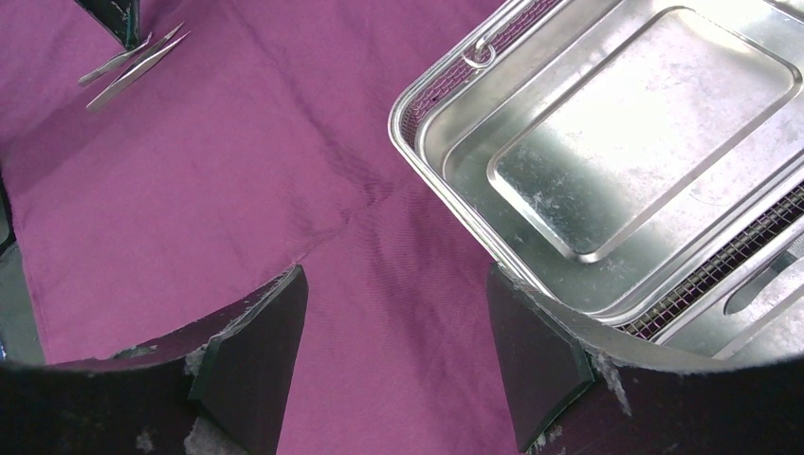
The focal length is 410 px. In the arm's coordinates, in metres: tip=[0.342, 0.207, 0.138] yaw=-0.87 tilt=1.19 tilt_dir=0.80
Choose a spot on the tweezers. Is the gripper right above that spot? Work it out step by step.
Tweezers: pixel (152, 56)
Where the gripper would land: (445, 309)
Error right in the picture: about -0.290 m
Error up in the picture: about 0.258 m
Picture right, in the arm's axes = (cos(yaw), sin(yaw)) = (cos(-0.87), sin(-0.87)) = (0.645, -0.764)
Picture up, in the arm's axes = (-sin(yaw), cos(yaw)) = (0.764, 0.645)
Move = error right * picture right + error up * picture up = -0.290 * (0.645, -0.764) + 0.258 * (0.764, 0.645) = (0.010, 0.388) m
Goal = tip + move = (0.342, 0.207) + (0.010, 0.388) = (0.352, 0.595) m
Length of the move = sqrt(0.010^2 + 0.388^2) = 0.388 m
Lined up (within 0.02 m)? 0.388 >= 0.02, so no
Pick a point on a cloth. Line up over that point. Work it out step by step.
Cloth: pixel (232, 175)
Where the gripper would land: (445, 309)
Error right in the picture: about -0.175 m
Error up in the picture: about 0.114 m
Picture right, in the arm's axes = (cos(yaw), sin(yaw)) = (cos(-0.87), sin(-0.87)) = (0.645, -0.764)
Picture up, in the arm's axes = (-sin(yaw), cos(yaw)) = (0.764, 0.645)
Move = error right * picture right + error up * picture up = -0.175 * (0.645, -0.764) + 0.114 * (0.764, 0.645) = (-0.026, 0.207) m
Goal = tip + move = (0.342, 0.207) + (-0.026, 0.207) = (0.316, 0.414) m
Length of the move = sqrt((-0.026)^2 + 0.207^2) = 0.209 m
Lined up before moving (within 0.02 m)? 0.209 >= 0.02, so no
